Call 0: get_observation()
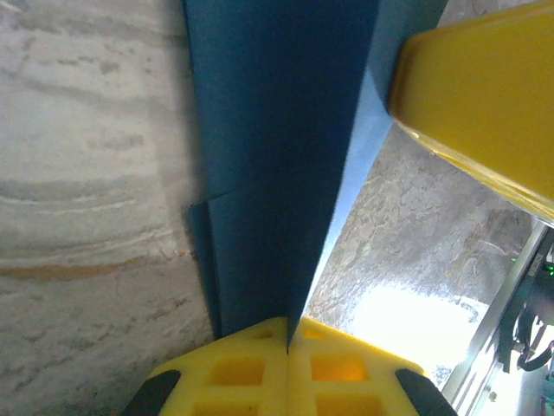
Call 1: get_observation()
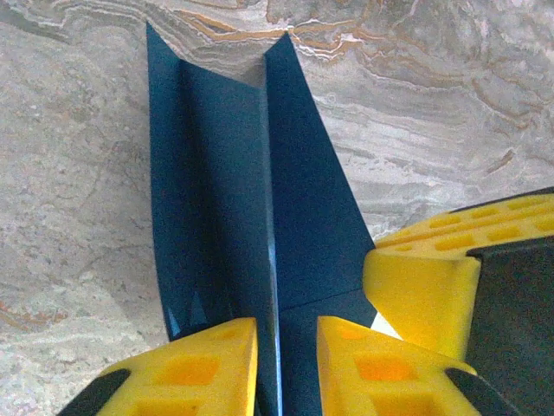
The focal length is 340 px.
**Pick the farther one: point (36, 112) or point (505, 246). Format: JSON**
{"value": "point (36, 112)"}

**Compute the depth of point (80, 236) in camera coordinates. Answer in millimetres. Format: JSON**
{"value_mm": 112}

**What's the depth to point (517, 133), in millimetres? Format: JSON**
{"value_mm": 194}

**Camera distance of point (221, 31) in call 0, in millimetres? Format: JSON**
{"value_mm": 64}

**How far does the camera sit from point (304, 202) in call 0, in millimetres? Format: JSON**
{"value_mm": 78}

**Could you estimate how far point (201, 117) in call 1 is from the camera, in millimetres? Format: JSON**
{"value_mm": 107}

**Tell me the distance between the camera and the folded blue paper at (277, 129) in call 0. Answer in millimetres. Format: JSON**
{"value_mm": 74}

